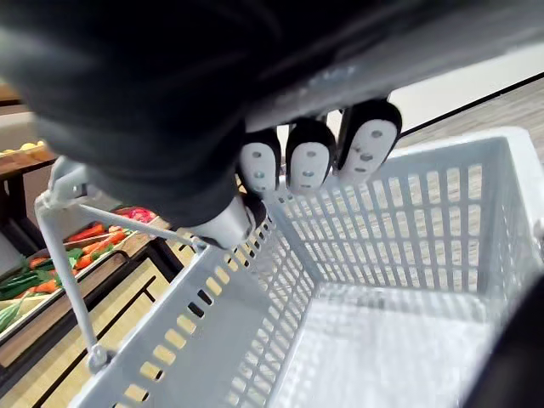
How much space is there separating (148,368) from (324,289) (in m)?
0.243

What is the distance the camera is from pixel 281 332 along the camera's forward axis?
32.2 centimetres

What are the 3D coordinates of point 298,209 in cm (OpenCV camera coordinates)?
(4.1, -0.5, 31.6)

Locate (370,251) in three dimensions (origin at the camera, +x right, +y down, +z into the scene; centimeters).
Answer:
(12.6, 4.5, 31.0)

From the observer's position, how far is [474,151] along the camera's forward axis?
0.191m

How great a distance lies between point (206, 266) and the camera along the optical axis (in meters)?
0.246

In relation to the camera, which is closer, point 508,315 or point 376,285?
point 508,315

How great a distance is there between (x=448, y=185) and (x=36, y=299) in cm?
94.8

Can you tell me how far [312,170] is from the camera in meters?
0.094

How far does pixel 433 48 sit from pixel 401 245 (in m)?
0.264

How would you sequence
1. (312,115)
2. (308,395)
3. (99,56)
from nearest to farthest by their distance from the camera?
(99,56) < (312,115) < (308,395)

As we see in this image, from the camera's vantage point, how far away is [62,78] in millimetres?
41

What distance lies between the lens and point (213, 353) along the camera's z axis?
0.815 ft

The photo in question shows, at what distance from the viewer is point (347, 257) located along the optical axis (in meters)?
0.332

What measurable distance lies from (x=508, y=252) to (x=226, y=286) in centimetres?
22.7

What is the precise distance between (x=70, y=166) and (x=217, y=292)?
0.162m

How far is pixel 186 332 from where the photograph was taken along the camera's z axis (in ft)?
0.731

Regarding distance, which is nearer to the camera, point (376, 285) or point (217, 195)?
point (217, 195)

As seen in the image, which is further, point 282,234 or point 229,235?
point 282,234

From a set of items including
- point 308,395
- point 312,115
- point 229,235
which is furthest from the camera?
point 308,395

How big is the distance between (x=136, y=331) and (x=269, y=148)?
190 mm

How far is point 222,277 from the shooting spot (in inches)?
10.23

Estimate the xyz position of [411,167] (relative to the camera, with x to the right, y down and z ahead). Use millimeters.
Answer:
(125, -39, 220)
